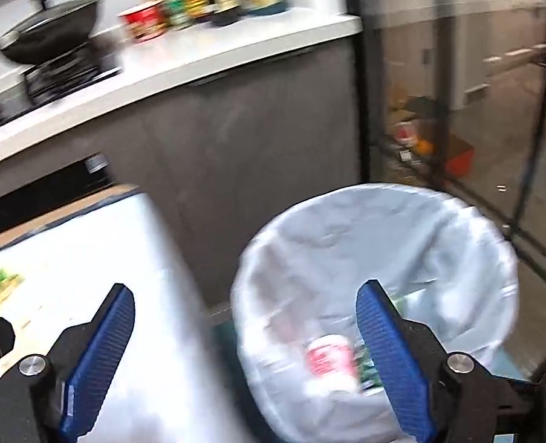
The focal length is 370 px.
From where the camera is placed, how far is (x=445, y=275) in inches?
15.29

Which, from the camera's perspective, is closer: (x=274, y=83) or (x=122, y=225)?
(x=122, y=225)

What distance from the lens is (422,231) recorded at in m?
0.393

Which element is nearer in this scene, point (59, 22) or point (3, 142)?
point (3, 142)

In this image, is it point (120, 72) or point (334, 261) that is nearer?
point (334, 261)

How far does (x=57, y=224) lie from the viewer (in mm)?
456

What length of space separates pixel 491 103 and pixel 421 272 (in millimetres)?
395

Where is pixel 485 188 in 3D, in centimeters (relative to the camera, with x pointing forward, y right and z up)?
(70.3, 45.1, 6.3)

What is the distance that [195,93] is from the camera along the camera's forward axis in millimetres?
742

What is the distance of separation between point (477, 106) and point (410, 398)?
2.317ft

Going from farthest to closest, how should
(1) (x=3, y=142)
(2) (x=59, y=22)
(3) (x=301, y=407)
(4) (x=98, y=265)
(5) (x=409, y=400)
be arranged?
1. (2) (x=59, y=22)
2. (1) (x=3, y=142)
3. (4) (x=98, y=265)
4. (3) (x=301, y=407)
5. (5) (x=409, y=400)

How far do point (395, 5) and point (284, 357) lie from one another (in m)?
0.752

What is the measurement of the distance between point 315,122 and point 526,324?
0.720m

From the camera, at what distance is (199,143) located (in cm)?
81.4

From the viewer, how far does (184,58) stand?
2.346 ft

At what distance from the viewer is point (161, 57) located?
758 millimetres

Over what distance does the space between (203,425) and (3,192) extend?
71.6cm

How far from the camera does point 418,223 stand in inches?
15.43

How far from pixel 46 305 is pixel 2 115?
662mm

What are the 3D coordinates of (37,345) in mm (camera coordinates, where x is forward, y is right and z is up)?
(308, -233, -130)

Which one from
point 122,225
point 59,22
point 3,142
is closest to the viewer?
point 122,225

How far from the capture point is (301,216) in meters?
0.389

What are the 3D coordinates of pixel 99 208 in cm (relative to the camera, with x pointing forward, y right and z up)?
(46.8, -23.3, 1.5)
